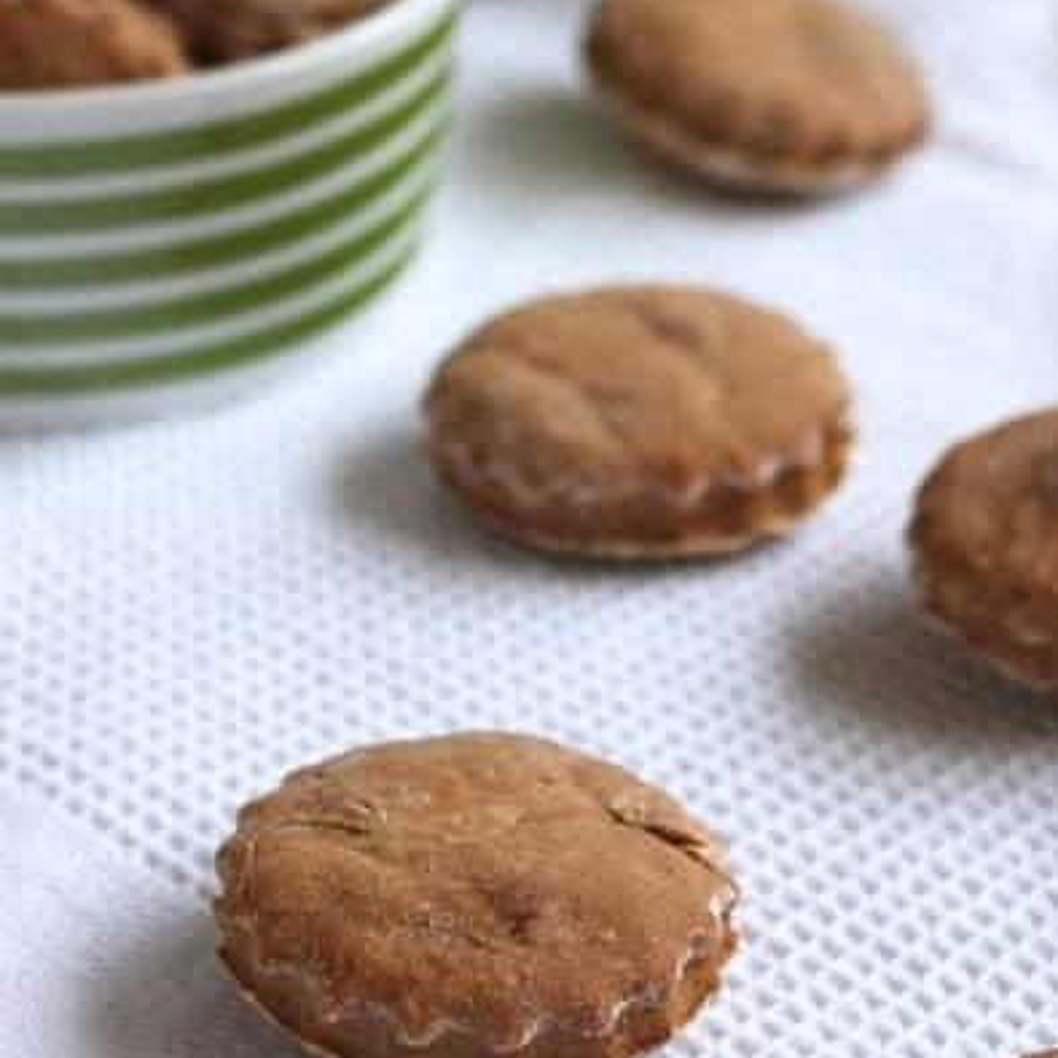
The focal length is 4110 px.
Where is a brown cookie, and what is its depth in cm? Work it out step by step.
Location: (473, 917)
Endpoints: (216, 900), (737, 933)
Size in the image = √((737 - 216)² + (933 - 900)²) = 522 px
Physical size ≈ 4.4 cm
Depth = focal length · physical size / size in the image = 4110 · 4.4 / 522 = 34.6 cm
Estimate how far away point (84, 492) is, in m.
0.42
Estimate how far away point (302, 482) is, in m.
0.43
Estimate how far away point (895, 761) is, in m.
0.39
